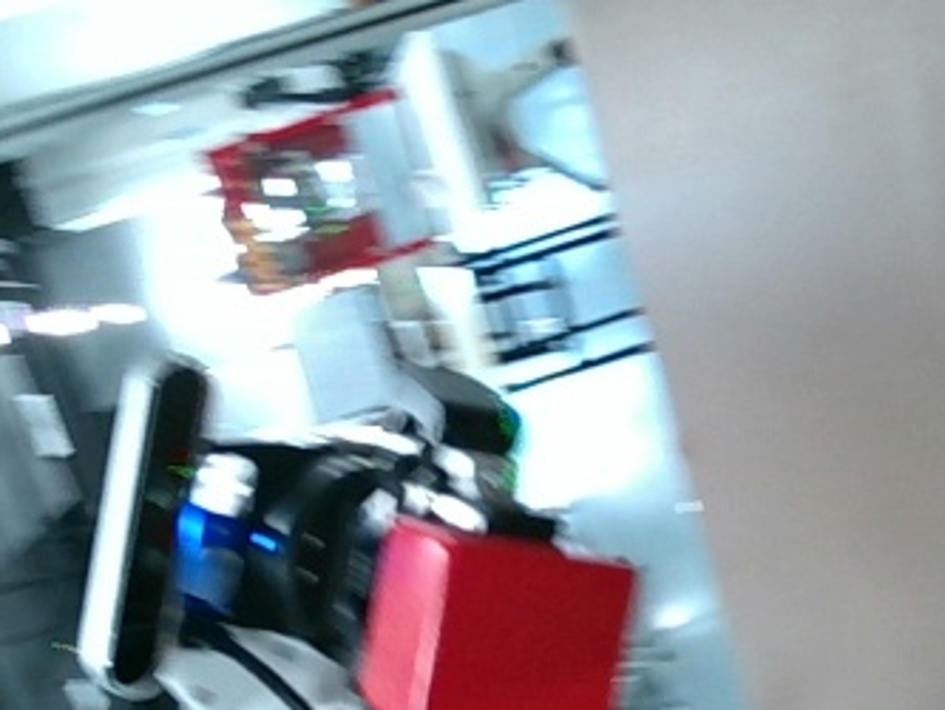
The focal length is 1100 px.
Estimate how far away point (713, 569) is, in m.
1.597
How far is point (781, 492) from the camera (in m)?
1.223
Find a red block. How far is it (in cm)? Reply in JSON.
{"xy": [492, 648], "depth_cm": 20.2}
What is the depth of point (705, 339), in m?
1.296
